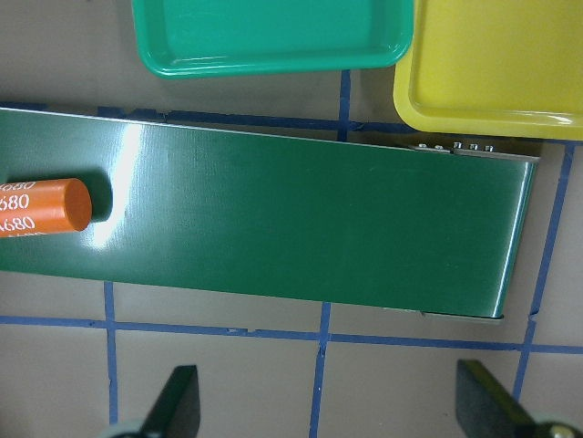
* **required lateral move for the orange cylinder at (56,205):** left
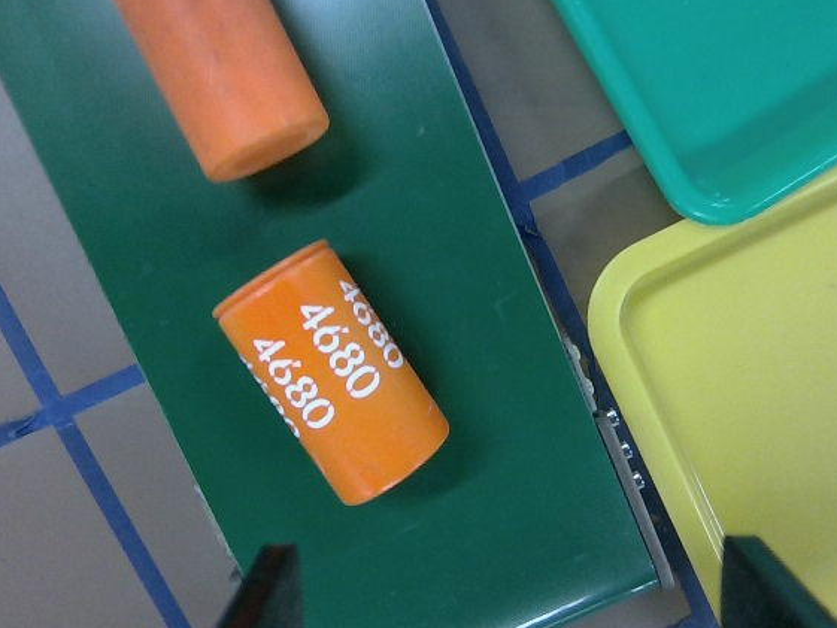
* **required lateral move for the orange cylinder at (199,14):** left
